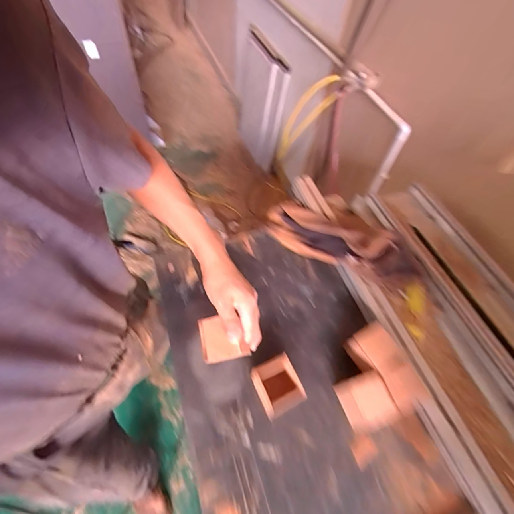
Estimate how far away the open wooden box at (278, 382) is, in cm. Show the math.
Edge pixels: (264, 362), (288, 410)
Real size: about 9.0 cm
Size in the image = sqrt((288 - 264)^2 + (410 - 362)^2) = 54 px
Focal length: about 290 px
Distance from the camera = focal length * real size / size in the image = 290 * 9.0 / 54 = 48.3 cm
